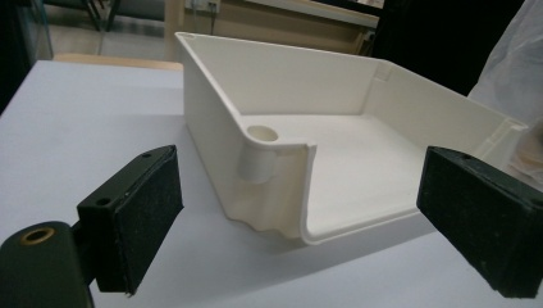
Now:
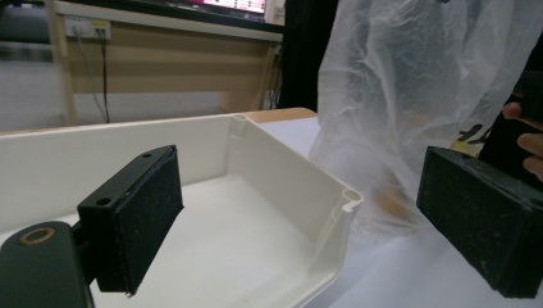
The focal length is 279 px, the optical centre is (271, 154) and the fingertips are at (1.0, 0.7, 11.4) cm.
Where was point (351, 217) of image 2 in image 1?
[520, 135]
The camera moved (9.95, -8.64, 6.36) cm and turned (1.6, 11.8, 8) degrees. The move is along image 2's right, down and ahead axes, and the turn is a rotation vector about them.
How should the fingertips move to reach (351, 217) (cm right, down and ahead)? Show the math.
Match in image 1: (520, 135)
Lens distortion: small
Corrected for the turn = (520, 135) rotated by (-1.6, -11.8, -8) degrees = (428, 119)
Parallax in y = 119 - 217 = -98 px
Pixels from centre = 119 - 154 = -35 px
Depth = (focal length × move down - pixels from centre × move ahead) / parallax = (279 × (-8.64) - (-35) × 6.36) / (-98) = (-2410.56 - (-222.6)) / (-98) = -2187.96 / (-98) = 22.3 cm
Right of the camera = (x - centre x) × depth / focal length = (351 - 271) × 22.3 / 279 = 6.4 cm
Down from the camera = (y - centre y) × depth / focal length = (217 - 154) × 22.3 / 279 = 5.0 cm
From the fingertips = (right, down, depth) - fingertips = (6.4, 5.0, 22.3) - (1.0, 0.7, 11.4) = (5.4, 4.3, 10.9) cm
Would closing now pinch that exact spot? no
